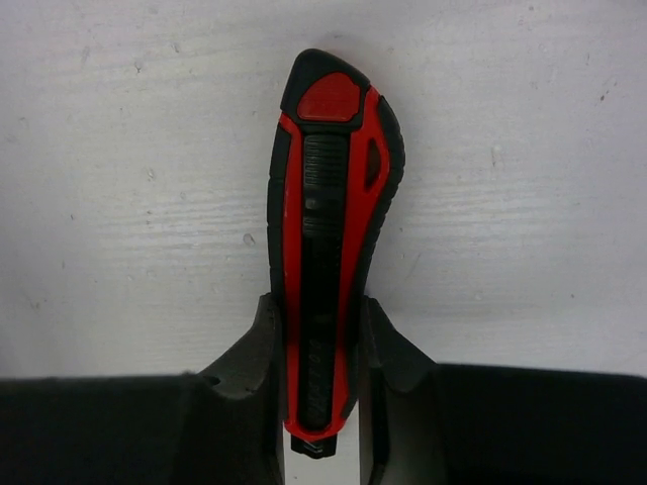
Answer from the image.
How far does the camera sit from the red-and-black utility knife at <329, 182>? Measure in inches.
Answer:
Roughly 4.6 inches
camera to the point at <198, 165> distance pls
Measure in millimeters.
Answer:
Roughly 136 millimeters
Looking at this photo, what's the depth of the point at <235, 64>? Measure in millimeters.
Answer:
Roughly 122 millimeters
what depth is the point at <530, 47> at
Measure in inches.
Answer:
Roughly 4.5 inches
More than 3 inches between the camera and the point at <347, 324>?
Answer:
Yep
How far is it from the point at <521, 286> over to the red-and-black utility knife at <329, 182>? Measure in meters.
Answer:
Roughly 0.085 meters
